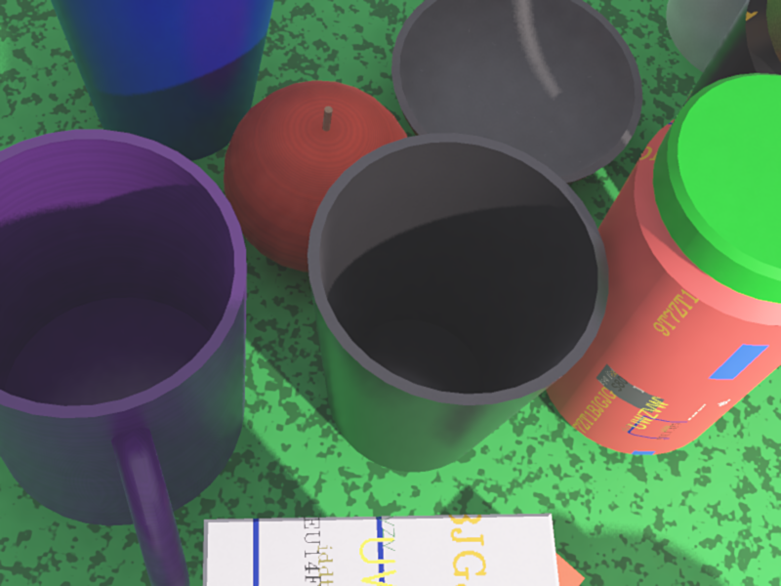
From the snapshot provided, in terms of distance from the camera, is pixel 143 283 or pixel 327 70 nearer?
pixel 143 283

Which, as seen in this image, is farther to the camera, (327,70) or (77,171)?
(327,70)

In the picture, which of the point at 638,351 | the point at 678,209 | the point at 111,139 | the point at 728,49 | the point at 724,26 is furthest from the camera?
the point at 724,26

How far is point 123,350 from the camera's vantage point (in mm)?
377

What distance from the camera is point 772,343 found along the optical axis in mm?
296

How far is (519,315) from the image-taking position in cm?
35.6

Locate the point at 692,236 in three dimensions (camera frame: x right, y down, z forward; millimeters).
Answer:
(74, -14, 277)

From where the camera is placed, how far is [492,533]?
215 mm

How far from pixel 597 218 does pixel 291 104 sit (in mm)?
131

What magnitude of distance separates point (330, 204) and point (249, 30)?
85 mm

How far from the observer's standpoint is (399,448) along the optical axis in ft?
1.12

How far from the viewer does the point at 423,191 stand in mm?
334

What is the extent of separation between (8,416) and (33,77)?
0.19 metres

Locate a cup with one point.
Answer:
(448, 293)

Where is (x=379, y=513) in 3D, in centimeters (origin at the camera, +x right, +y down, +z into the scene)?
(-0.4, 7.2, 36.8)

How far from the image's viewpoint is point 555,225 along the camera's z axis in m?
0.32

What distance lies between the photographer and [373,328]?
1.286 feet

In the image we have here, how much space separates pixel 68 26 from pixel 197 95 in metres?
0.05
